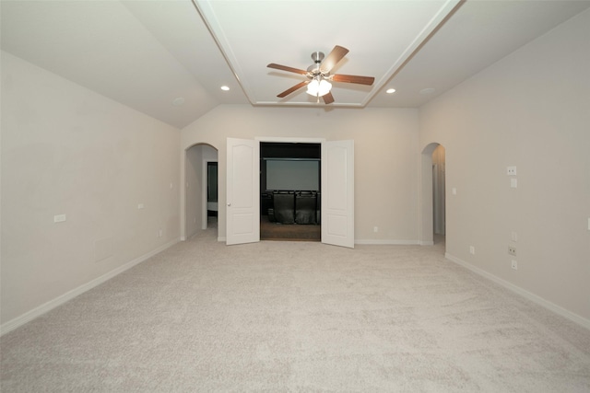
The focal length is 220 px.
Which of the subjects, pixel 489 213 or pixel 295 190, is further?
pixel 295 190

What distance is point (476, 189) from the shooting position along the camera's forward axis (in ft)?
11.0

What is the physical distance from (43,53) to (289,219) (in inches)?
207

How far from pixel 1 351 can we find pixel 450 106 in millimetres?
6154

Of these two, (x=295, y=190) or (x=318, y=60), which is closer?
(x=318, y=60)

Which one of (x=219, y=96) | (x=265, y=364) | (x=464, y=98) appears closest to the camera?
(x=265, y=364)

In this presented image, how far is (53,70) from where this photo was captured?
233 cm

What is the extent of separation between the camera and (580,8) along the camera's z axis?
6.73 feet

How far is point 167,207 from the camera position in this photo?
4586mm

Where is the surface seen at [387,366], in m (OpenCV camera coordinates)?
(0.67, 1.24, 1.59)

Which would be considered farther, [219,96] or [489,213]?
[219,96]

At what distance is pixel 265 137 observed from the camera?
4.99 metres

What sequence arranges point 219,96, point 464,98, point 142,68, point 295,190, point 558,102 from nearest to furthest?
1. point 558,102
2. point 142,68
3. point 464,98
4. point 219,96
5. point 295,190

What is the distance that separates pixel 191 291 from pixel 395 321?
2.33 m

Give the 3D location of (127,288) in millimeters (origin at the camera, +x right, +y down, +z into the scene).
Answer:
(-2115, 1165, 2770)

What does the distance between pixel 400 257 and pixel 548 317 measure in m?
1.89

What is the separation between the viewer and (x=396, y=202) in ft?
16.2

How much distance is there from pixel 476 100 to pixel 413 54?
133 centimetres

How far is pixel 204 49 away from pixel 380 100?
11.1 feet

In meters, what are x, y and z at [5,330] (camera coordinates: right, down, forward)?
(-2.55, 1.19, 1.93)

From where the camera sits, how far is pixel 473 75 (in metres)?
3.34

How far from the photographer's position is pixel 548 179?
7.77 feet

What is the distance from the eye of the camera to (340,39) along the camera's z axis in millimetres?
2541
